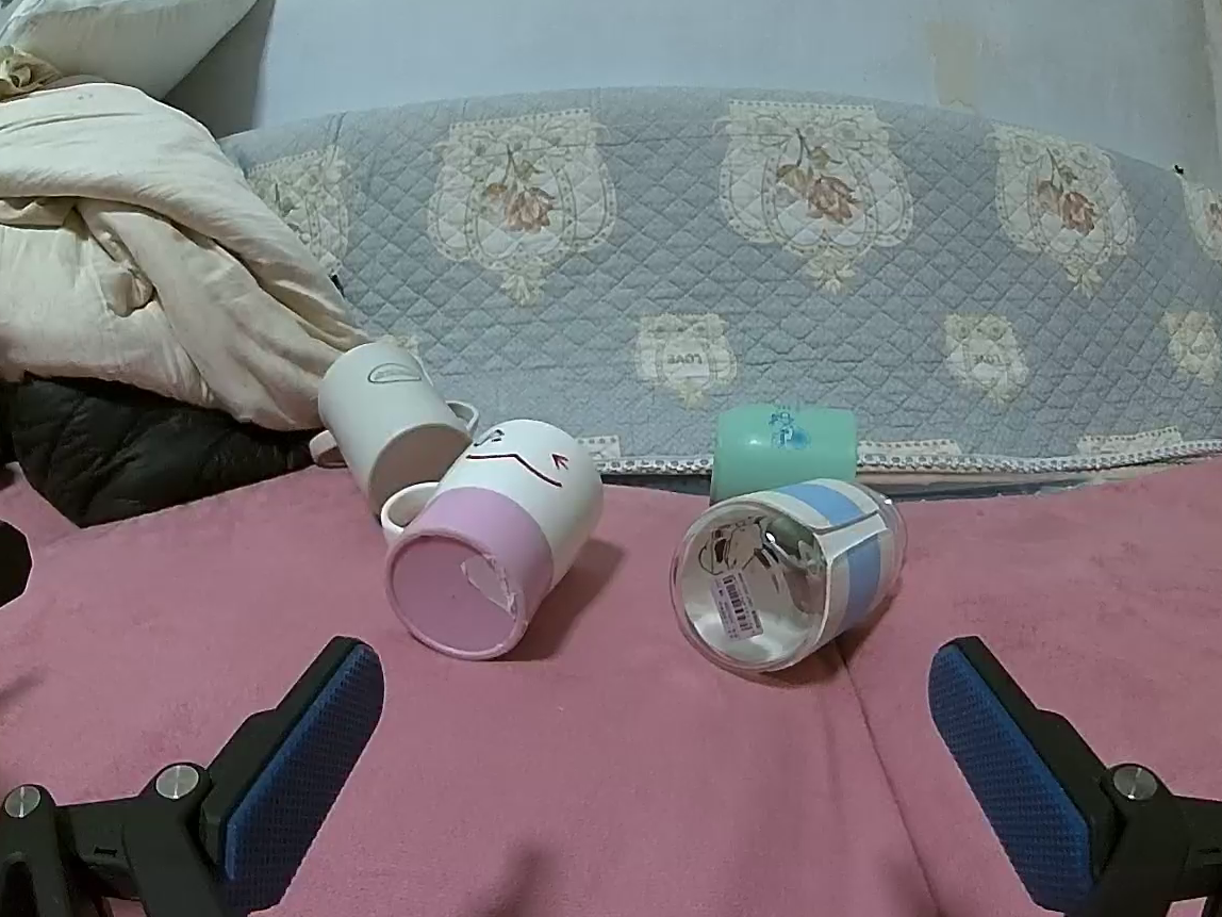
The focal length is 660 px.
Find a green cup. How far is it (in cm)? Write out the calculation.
Position in the image: (768, 446)
Edges: (715, 455), (856, 434)
Apparent size = √((856 − 715)² + (455 − 434)²) = 143 px
Physical size ≈ 9.0 cm
Distance = focal length × physical size ÷ apparent size = 660 × 9.0 ÷ 143 = 41.5 cm
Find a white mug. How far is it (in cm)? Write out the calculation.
Position in the image: (508, 519)
Edges: (432, 494), (557, 581)
Apparent size = √((557 − 432)² + (581 − 494)²) = 152 px
Physical size ≈ 6.3 cm
Distance = focal length × physical size ÷ apparent size = 660 × 6.3 ÷ 152 = 27.4 cm
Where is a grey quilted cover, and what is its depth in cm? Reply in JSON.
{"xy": [608, 263], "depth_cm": 59.7}
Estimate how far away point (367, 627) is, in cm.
26.0
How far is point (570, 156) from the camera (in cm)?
59.5
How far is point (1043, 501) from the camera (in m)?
0.459
